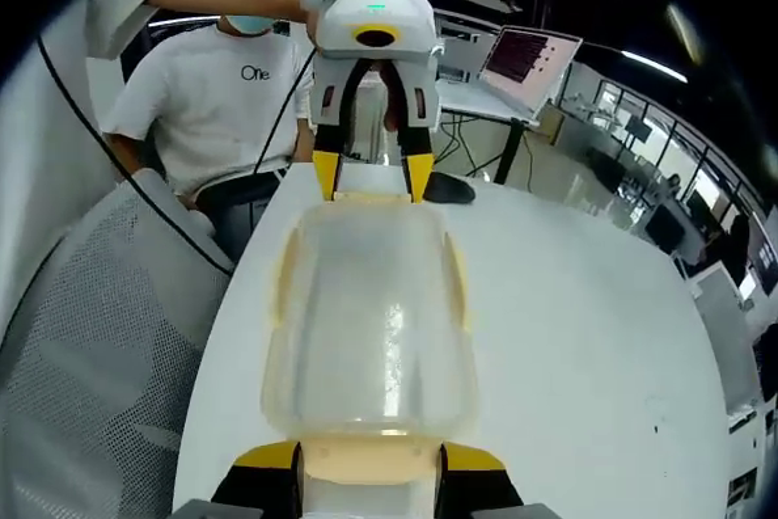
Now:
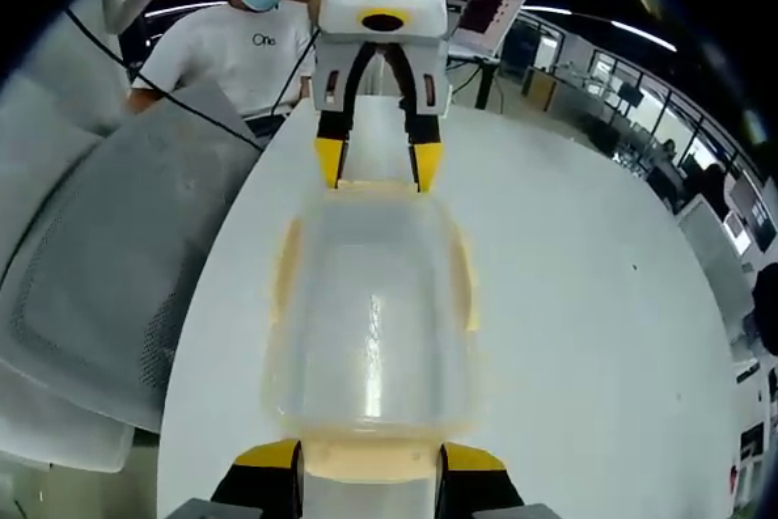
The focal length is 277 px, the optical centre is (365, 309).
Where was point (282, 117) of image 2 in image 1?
[274, 176]
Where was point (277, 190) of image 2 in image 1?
[243, 382]
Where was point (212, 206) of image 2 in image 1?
[169, 381]
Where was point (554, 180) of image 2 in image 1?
[594, 318]
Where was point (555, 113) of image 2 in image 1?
[562, 148]
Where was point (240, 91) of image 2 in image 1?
[223, 140]
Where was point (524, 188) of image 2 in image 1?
[563, 353]
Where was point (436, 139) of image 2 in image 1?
moved
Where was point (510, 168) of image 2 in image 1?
[549, 315]
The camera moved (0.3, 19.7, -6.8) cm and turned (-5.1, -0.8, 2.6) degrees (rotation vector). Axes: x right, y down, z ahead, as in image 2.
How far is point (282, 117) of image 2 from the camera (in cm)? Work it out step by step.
In image 1: (274, 176)
Lens distortion: too large to triangulate
Estimated depth ≈ 65.7 cm
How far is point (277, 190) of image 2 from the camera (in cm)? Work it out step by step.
In image 1: (243, 382)
Lens distortion: too large to triangulate
Estimated depth ≈ 30.5 cm
